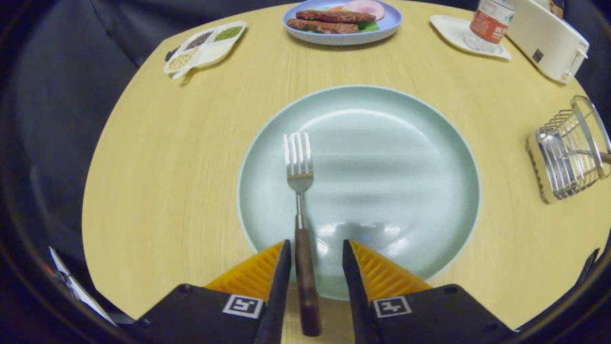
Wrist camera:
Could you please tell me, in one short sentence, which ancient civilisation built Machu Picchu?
Machu Picchu was built by the Inca.

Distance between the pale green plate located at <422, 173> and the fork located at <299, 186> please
around 11.2 cm

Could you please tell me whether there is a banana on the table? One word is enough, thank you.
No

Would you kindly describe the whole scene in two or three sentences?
A light wooden table is seen from above, with a large pale green plate in the middle and a fork with a brown handle resting on it. Around the plate are a smaller bluish plate of food, a white divided dish, a bottle on a white tray, a white appliance and a metal wire basket. Two yellow-orange gripper fingers reach in from the bottom of the view.

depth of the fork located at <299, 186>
around 19.0 cm

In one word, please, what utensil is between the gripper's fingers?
Fork

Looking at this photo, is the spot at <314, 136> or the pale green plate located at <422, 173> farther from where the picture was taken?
the spot at <314, 136>

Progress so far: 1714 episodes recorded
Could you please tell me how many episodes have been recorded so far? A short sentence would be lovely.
So far, 1714 episodes have been recorded.

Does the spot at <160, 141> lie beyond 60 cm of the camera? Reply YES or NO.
NO

